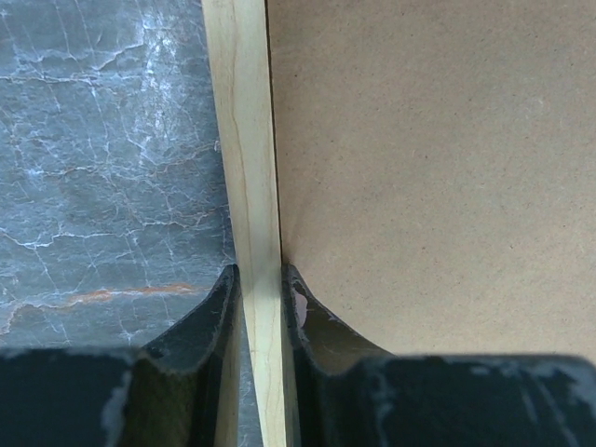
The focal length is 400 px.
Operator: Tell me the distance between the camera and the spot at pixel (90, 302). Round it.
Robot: 16 cm
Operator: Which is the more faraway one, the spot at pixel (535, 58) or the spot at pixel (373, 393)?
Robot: the spot at pixel (535, 58)
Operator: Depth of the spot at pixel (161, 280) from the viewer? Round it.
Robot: 16 cm
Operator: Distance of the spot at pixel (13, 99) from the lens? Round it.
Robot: 11 cm
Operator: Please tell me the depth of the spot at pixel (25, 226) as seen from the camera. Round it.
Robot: 14 cm
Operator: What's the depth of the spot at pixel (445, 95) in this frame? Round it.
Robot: 13 cm
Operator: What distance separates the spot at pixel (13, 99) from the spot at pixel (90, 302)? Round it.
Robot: 8 cm
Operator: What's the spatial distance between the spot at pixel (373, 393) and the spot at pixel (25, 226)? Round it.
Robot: 15 cm
